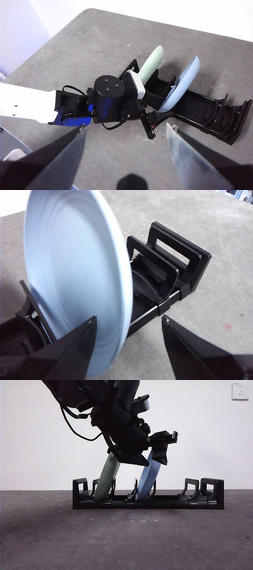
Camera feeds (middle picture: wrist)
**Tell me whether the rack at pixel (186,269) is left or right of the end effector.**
That's right.

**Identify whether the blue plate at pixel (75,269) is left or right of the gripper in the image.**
The blue plate at pixel (75,269)? left.

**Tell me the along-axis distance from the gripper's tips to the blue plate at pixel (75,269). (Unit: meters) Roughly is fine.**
0.05 meters more.

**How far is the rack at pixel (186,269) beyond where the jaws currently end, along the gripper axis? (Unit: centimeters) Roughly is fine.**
Something like 16 centimeters.

